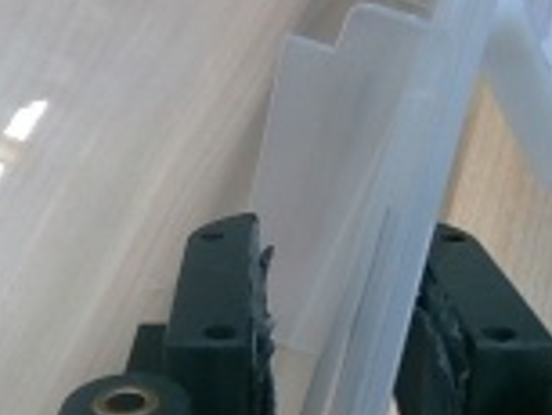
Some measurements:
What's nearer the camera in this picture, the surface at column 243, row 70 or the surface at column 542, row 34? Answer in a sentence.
Of the surface at column 243, row 70 and the surface at column 542, row 34, the one in front from the camera's view is the surface at column 542, row 34.
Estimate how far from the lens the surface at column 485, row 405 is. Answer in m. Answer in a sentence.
The distance between the lens and the surface at column 485, row 405 is 0.079 meters.
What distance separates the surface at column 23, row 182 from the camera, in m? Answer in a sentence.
In this image, the depth of the surface at column 23, row 182 is roughly 0.195 meters.
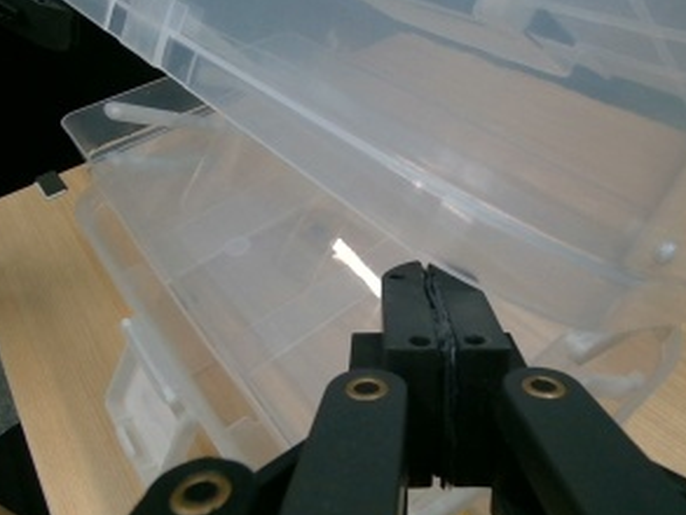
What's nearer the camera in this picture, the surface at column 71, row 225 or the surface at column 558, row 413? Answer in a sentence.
Of the surface at column 71, row 225 and the surface at column 558, row 413, the one in front from the camera's view is the surface at column 558, row 413.
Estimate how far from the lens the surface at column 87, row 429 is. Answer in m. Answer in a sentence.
The distance between the lens and the surface at column 87, row 429 is 0.333 meters.
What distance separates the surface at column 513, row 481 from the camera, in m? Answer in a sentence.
In this image, the depth of the surface at column 513, row 481 is roughly 0.071 meters.
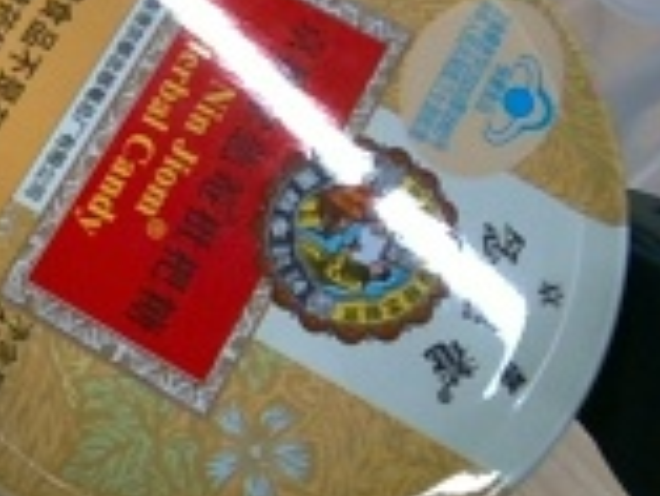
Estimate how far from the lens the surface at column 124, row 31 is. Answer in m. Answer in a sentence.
The distance between the lens and the surface at column 124, row 31 is 0.078 meters.
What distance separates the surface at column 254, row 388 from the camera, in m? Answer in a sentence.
In this image, the depth of the surface at column 254, row 388 is roughly 0.077 meters.
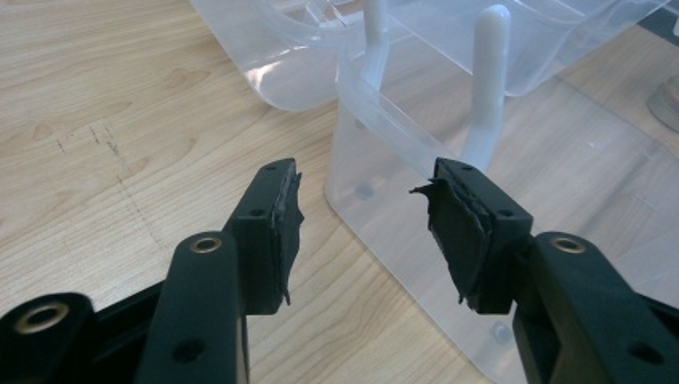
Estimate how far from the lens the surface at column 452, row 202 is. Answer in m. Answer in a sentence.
The distance between the lens and the surface at column 452, row 202 is 0.097 meters.
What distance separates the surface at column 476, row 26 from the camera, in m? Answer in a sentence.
In this image, the depth of the surface at column 476, row 26 is roughly 0.110 meters.
